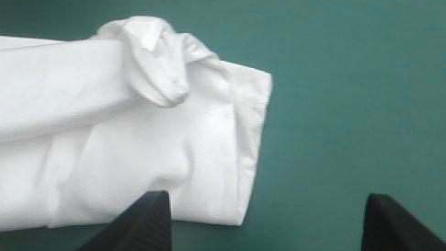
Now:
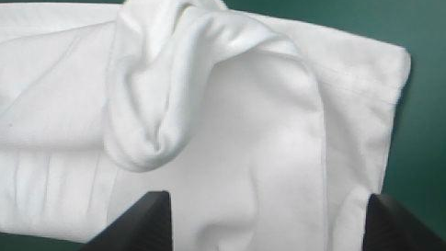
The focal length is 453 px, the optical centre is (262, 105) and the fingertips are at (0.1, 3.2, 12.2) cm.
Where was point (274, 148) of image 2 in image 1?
[201, 126]
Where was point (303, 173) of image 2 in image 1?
[222, 139]
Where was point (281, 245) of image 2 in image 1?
[207, 186]
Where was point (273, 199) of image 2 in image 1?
[201, 156]
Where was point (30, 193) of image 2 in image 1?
out of view
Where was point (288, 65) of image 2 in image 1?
[215, 74]
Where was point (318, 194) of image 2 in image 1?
[232, 151]
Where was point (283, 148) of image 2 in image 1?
[208, 126]
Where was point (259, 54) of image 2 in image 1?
[201, 65]
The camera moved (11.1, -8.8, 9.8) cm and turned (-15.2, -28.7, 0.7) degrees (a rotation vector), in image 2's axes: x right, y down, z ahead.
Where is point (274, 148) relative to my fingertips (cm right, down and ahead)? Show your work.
Match in image 1: (201, 126)
Lens distortion: small
Corrected for the turn = (201, 126) rotated by (15.2, 28.7, -0.7) degrees = (439, -2)
Shift in x = 439 - 274 = 165 px
Pixels from centre = 439 - 262 = 177 px
Depth = (focal length · move right - pixels from centre · move ahead) / shift = (453 · 11.1 - 177 · 9.8) / 165 = (5028.3 - 1734.6) / 165 = 3293.7 / 165 = 20.0 cm
Right of the camera = (x - centre x) · depth / focal length = (274 - 262) · 20.0 / 453 = 0.5 cm
Down from the camera = (y - centre y) · depth / focal length = (148 - 105) · 20.0 / 453 = 1.9 cm
From the fingertips = (right, down, depth) - fingertips = (0.5, 1.9, 20.0) - (0.1, 3.2, 12.2) = (0.4, -1.3, 7.8) cm
Would the fingertips close on that exact spot? no
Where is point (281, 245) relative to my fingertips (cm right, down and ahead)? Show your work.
Match in image 1: (207, 186)
Lens distortion: small
Corrected for the turn = (207, 186) rotated by (15.2, 28.7, -0.7) degrees = (444, 63)
Shift in y = 63 - 245 = -182 px
Pixels from centre = 63 - 105 = -42 px
Depth = (focal length · move down - pixels from centre · move ahead) / shift = (453 · (-8.8) - (-42) · 9.8) / (-182) = (-3986.4 - (-411.6)) / (-182) = -3574.8 / (-182) = 19.6 cm
Right of the camera = (x - centre x) · depth / focal length = (281 - 262) · 19.6 / 453 = 0.8 cm
Down from the camera = (y - centre y) · depth / focal length = (245 - 105) · 19.6 / 453 = 6.1 cm
From the fingertips = (right, down, depth) - fingertips = (0.8, 6.1, 19.6) - (0.1, 3.2, 12.2) = (0.7, 2.9, 7.4) cm
Would the fingertips close on that exact spot? no
